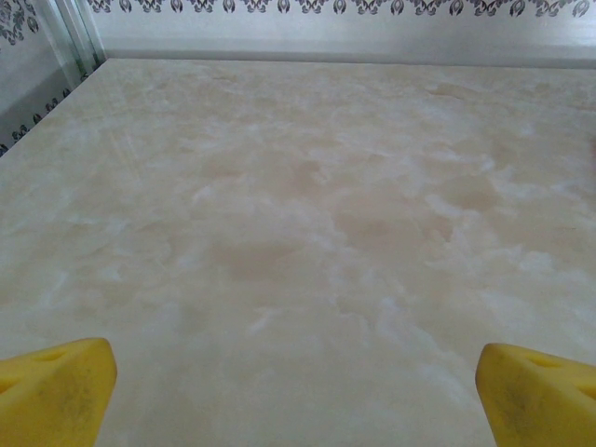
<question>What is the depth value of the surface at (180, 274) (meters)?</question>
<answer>It's about 0.204 m away.</answer>
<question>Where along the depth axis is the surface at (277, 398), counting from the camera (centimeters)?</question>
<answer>About 15.7 cm from the camera.</answer>
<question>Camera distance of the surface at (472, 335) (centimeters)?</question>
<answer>It's about 17.3 cm away.</answer>
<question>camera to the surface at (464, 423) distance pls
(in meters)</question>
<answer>The surface at (464, 423) sits about 0.147 m away.</answer>
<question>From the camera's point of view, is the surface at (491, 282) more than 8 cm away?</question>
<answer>yes</answer>
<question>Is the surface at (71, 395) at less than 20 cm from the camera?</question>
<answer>yes</answer>
